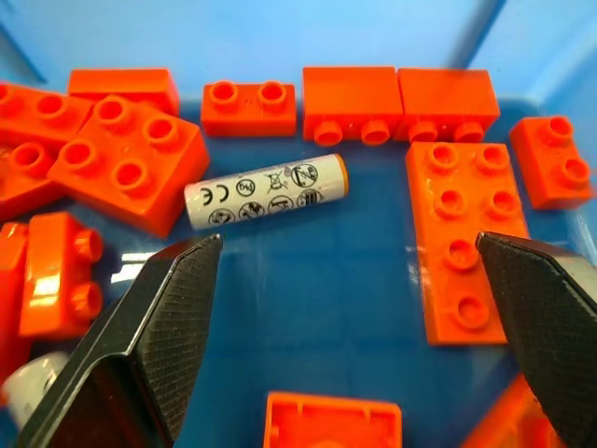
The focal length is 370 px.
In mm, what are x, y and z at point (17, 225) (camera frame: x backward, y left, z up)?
(-100, 76, -1)

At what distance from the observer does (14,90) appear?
10.8 centimetres

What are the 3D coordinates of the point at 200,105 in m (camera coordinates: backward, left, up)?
(-0.130, 0.033, 0.042)

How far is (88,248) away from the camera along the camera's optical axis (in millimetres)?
101

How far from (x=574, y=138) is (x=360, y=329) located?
9.4cm

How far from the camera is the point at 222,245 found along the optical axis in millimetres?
105

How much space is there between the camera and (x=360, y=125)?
0.395ft

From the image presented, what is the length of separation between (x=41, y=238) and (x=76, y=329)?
0.084 ft

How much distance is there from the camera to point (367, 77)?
11.9 cm

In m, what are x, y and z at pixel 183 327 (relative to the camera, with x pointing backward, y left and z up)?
(-0.072, 0.022, -0.020)

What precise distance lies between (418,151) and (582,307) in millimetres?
67

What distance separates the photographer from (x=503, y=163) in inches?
4.43

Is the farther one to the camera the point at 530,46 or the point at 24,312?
the point at 530,46

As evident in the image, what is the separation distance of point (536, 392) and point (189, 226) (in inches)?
3.84

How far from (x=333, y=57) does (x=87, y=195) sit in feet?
0.288

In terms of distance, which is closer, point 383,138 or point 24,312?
point 24,312

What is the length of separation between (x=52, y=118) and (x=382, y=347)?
115mm

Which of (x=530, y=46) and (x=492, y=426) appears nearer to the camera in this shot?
(x=492, y=426)

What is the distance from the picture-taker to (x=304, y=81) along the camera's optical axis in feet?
0.386

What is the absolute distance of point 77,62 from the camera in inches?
4.75

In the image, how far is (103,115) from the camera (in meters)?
0.107
